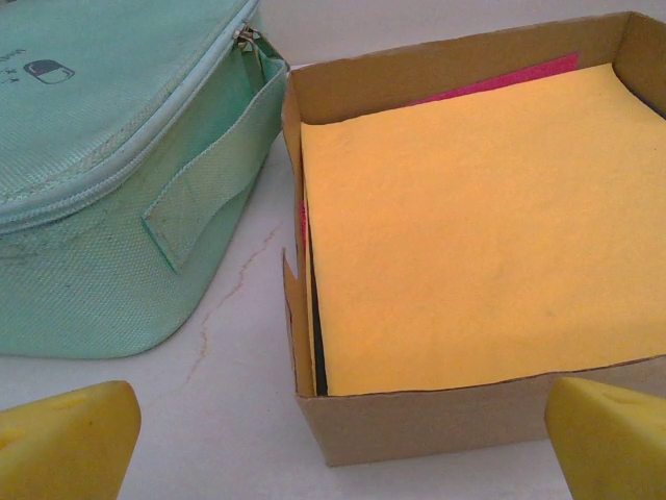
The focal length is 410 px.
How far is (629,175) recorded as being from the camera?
198 mm

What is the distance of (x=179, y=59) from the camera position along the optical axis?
0.654ft

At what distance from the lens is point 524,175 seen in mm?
210

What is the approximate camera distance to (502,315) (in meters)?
0.159

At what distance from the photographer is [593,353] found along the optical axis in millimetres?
141

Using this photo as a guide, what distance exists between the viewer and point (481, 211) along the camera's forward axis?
7.79 inches

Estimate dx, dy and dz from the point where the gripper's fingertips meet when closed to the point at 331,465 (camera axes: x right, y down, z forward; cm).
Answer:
(-0.2, 4.2, 5.2)

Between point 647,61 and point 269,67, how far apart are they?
8.63 inches

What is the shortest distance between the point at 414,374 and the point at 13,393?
0.183m

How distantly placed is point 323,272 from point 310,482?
8.4cm

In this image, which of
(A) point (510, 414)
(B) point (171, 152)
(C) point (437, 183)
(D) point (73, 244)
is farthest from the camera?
(C) point (437, 183)

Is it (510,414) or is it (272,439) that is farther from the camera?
(272,439)

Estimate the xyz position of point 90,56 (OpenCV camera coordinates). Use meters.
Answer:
(-0.141, -0.111, 0.234)

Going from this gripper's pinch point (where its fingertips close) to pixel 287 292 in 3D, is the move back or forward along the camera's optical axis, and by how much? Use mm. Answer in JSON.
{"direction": "forward", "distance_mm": 43}

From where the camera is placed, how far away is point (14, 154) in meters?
0.155

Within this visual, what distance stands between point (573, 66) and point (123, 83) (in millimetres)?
261

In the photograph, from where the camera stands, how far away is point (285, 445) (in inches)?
6.10

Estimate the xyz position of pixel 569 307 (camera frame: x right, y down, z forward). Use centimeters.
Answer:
(9.1, 2.2, 15.6)

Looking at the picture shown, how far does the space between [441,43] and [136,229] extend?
0.658ft

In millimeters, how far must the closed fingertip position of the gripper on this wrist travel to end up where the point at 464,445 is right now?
68

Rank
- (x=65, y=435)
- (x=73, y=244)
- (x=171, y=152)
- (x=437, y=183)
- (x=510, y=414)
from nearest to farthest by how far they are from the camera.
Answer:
(x=65, y=435) < (x=510, y=414) < (x=73, y=244) < (x=171, y=152) < (x=437, y=183)

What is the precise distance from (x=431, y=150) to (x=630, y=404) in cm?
18.0

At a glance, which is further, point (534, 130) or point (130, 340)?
point (534, 130)

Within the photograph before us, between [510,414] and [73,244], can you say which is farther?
[73,244]

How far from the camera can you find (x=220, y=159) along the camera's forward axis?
19.8 cm

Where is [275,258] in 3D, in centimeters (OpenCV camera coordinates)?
(-3.2, 0.5, 22.1)

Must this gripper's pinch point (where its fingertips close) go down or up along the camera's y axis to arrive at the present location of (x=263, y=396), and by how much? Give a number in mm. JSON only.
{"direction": "down", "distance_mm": 26}
